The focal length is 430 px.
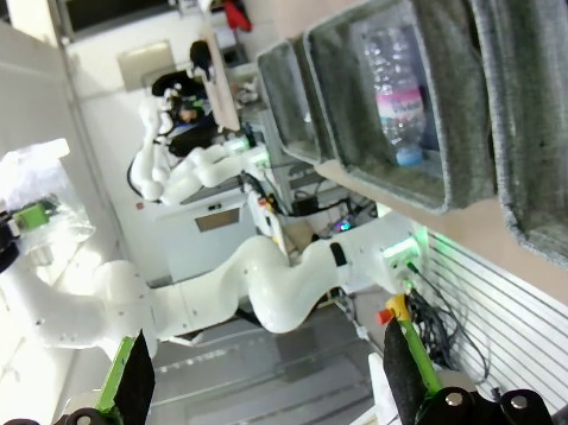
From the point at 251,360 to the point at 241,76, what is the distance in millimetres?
2941

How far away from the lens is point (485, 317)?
0.74 metres

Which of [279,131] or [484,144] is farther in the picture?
[279,131]

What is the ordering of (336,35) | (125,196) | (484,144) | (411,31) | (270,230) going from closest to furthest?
1. (484,144)
2. (411,31)
3. (336,35)
4. (270,230)
5. (125,196)

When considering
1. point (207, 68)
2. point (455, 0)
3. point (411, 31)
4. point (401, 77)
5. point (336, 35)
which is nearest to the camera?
point (455, 0)

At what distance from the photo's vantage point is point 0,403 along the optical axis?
1.86 meters

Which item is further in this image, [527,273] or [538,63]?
[527,273]

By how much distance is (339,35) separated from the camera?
0.58 meters

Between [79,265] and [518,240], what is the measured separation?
4314 millimetres

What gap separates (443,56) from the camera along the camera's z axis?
34.4 cm

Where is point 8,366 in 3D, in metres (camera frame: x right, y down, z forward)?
(-1.620, 0.912, 2.091)

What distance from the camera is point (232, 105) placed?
2280 millimetres

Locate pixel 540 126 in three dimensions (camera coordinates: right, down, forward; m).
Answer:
(0.200, -0.067, 0.293)

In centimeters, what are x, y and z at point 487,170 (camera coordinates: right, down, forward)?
(19.6, -4.1, 38.4)

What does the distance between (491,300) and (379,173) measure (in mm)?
353

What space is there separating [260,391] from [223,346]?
2.407ft

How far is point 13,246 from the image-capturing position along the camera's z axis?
402mm

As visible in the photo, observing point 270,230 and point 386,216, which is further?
point 270,230

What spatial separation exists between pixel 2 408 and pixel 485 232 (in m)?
2.48

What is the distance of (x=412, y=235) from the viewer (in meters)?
0.95

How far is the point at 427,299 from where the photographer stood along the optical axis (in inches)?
37.82

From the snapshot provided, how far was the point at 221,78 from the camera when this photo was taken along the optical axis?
88.33 inches

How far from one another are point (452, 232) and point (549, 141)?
25.0cm
